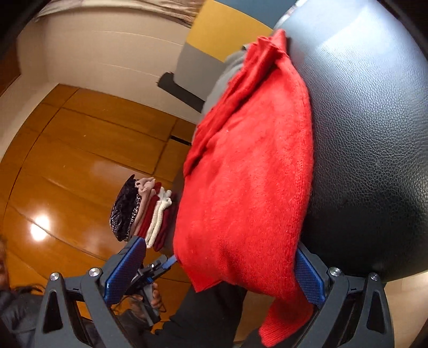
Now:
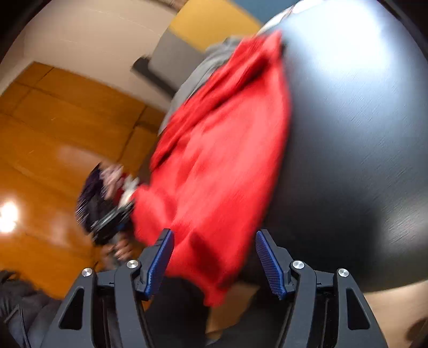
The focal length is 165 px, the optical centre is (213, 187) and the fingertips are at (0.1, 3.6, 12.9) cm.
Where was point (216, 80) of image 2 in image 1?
[235, 81]
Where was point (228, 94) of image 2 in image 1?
[247, 92]
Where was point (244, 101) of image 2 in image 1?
[262, 96]
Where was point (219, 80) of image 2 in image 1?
[238, 81]
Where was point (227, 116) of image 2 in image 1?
[249, 112]
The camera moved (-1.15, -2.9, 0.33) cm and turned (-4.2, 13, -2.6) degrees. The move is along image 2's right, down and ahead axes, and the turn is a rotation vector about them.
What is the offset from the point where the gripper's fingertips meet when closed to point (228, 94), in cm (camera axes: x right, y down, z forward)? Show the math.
Same point in image 1: (247, 92)
Lens distortion: too large to triangulate
Estimated depth: about 22.2 cm
Right of the camera: about 2.3 cm
Down from the camera: about -14.1 cm
From the fingertips = (right, down, depth) - fingertips = (2.3, -14.1, 22.2) - (0.1, 3.6, 12.9) = (2.2, -17.7, 9.3) cm
If I closed now, would that point be between the fingertips? no
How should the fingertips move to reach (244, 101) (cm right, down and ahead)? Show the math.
Same point in image 1: (262, 96)
Lens distortion: too large to triangulate
Estimated depth: about 19.8 cm
Right of the camera: about 4.1 cm
Down from the camera: about -11.7 cm
From the fingertips = (right, down, depth) - fingertips = (4.1, -11.7, 19.8) - (0.1, 3.6, 12.9) = (4.0, -15.3, 6.9) cm
If I closed now, would that point be between the fingertips? no
